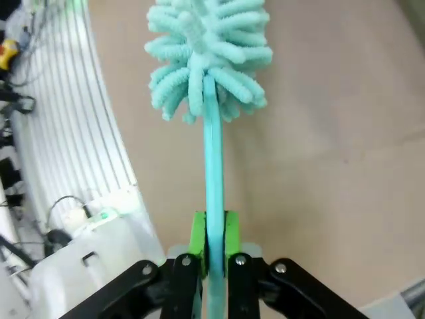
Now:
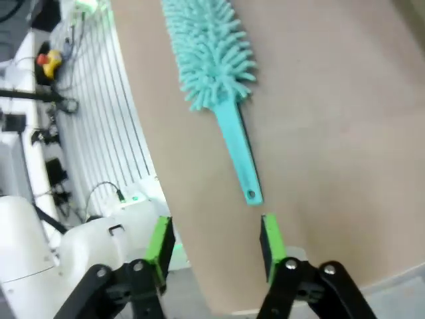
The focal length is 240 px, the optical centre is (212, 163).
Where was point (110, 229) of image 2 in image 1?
[84, 259]
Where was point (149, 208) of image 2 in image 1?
[122, 228]
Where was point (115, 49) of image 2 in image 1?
[80, 40]
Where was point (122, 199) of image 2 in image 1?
[89, 215]
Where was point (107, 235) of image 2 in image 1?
[81, 266]
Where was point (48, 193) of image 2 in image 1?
[3, 204]
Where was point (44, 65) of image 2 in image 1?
[0, 56]
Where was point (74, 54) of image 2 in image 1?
[32, 45]
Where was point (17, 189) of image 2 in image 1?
out of view
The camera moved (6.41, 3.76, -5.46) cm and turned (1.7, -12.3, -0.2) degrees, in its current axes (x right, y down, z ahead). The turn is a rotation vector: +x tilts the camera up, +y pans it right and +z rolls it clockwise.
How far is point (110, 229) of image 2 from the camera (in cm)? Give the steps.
Same point in image 1: (84, 259)
Lens distortion: too large to triangulate
Estimated depth ≈ 42.4 cm
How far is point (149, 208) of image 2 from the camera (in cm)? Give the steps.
Same point in image 1: (122, 228)
Lens distortion: too large to triangulate
Estimated depth ≈ 54.0 cm
